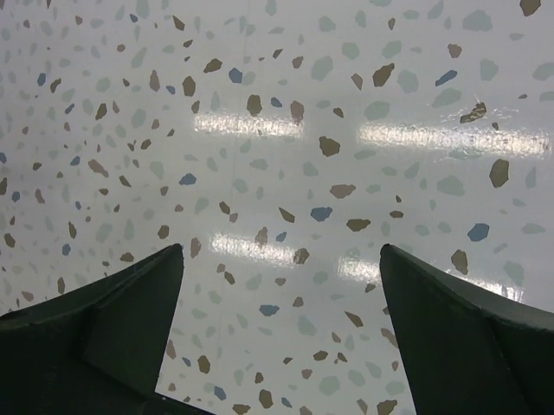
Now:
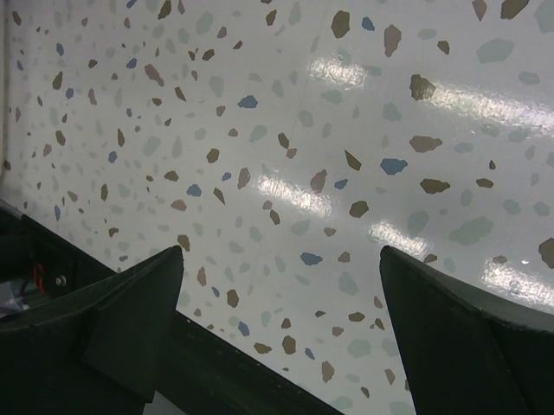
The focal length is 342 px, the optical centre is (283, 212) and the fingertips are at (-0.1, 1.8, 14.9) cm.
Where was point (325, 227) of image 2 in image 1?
[276, 278]
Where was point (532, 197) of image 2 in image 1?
[435, 219]
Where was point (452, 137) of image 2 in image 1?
[362, 182]
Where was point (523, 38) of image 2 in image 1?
[394, 99]
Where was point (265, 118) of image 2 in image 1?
[205, 190]
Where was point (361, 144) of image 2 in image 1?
[291, 200]
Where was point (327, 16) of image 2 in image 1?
[242, 100]
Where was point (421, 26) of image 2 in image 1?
[317, 99]
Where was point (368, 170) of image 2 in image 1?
[301, 221]
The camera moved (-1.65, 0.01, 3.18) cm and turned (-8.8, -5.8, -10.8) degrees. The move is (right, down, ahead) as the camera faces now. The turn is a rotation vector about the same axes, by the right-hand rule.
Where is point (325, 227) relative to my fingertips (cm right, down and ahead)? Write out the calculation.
Match in image 1: (276, 278)
Lens distortion: small
Corrected for the turn = (276, 278) rotated by (8.8, 5.8, 10.8) degrees = (303, 226)
Parallax in x = 303 − 325 = -22 px
Pixels from centre = 303 − 283 = 20 px
Depth = (focal length × move right − pixels from centre × move ahead) / parallax = (342 × (-1.65) − 20 × 3.18) / (-22) = (-564.3 − 63.6) / (-22) = -627.9 / (-22) = 28.5 cm
Right of the camera = (x − centre x) × depth / focal length = (325 − 283) × 28.5 / 342 = 3.5 cm
Down from the camera = (y − centre y) × depth / focal length = (227 − 212) × 28.5 / 342 = 1.2 cm
From the fingertips = (right, down, depth) − fingertips = (3.5, 1.2, 28.5) − (-0.1, 1.8, 14.9) = (3.6, -0.6, 13.6) cm
Would the fingertips close on that exact spot? no
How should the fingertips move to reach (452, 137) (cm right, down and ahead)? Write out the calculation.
Match in image 1: (362, 182)
Lens distortion: small
Corrected for the turn = (362, 182) rotated by (8.8, 5.8, 10.8) degrees = (411, 146)
Parallax in x = 411 − 452 = -41 px
Pixels from centre = 411 − 283 = 128 px
Depth = (focal length × move right − pixels from centre × move ahead) / parallax = (342 × (-1.65) − 128 × 3.18) / (-41) = (-564.3 − 407.04) / (-41) = -971.34 / (-41) = 23.7 cm
Right of the camera = (x − centre x) × depth / focal length = (452 − 283) × 23.7 / 342 = 11.7 cm
Down from the camera = (y − centre y) × depth / focal length = (137 − 212) × 23.7 / 342 = -5.2 cm
From the fingertips = (right, down, depth) − fingertips = (11.7, -5.2, 23.7) − (-0.1, 1.8, 14.9) = (11.8, -7.0, 8.8) cm
Would the fingertips close on that exact spot? no
